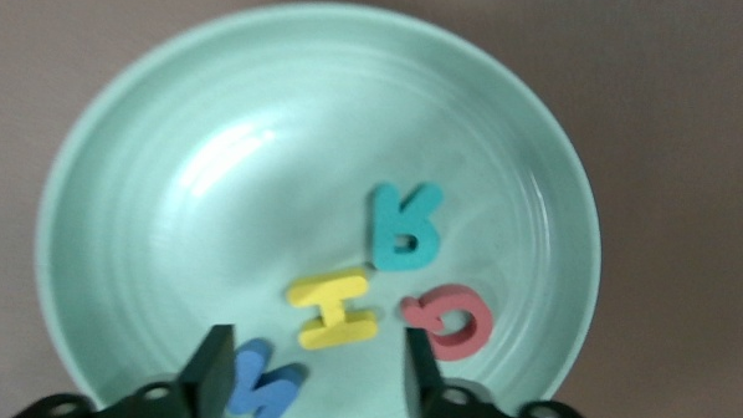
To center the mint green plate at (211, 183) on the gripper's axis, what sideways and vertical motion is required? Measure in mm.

You'd move 42 millimeters to the left and 60 millimeters up.

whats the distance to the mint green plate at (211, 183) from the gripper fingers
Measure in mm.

Around 77 millimeters, I'd say.

